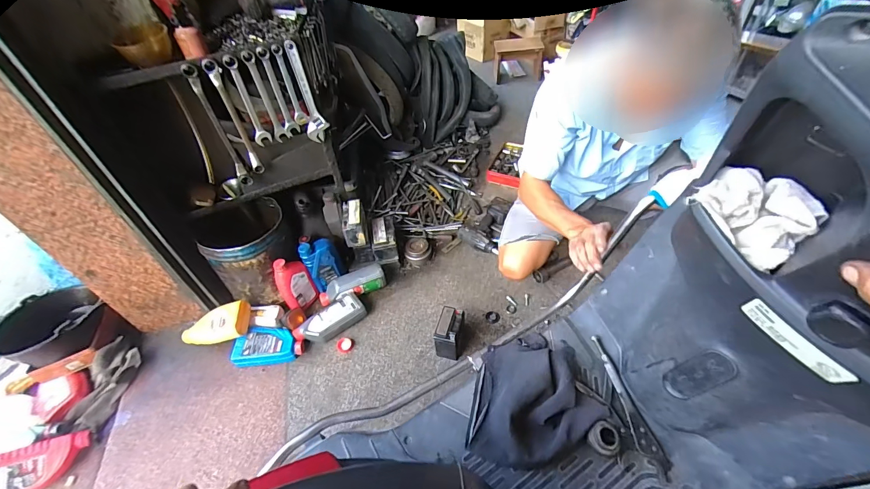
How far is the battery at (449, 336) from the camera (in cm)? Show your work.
Edge pixels: (451, 306), (444, 358)
True span ≈ 16.5 cm
Apparent span = sqrt((451 - 444)^2 + (358 - 306)^2) = 52 px
Focal length ≈ 380 px
Distance from the camera = focal length * true span / apparent span = 380 * 16.5 / 52 = 120.6 cm
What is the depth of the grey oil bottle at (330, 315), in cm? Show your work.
Edge pixels: (296, 339), (357, 295)
True span ≈ 25.4 cm
Apparent span = sqrt((357 - 296)^2 + (339 - 295)^2) = 75 px
Distance from the camera = focal length * true span / apparent span = 380 * 25.4 / 75 = 128.7 cm
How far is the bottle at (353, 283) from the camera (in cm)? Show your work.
Edge pixels: (320, 294), (384, 273)
True span ≈ 24.4 cm
Apparent span = sqrt((384 - 320)^2 + (294 - 273)^2) = 67 px
Distance from the camera = focal length * true span / apparent span = 380 * 24.4 / 67 = 138.4 cm
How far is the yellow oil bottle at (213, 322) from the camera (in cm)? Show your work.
Edge pixels: (180, 336), (250, 315)
True span ≈ 24.9 cm
Apparent span = sqrt((250 - 180)^2 + (336 - 315)^2) = 73 px
Distance from the camera = focal length * true span / apparent span = 380 * 24.9 / 73 = 129.6 cm
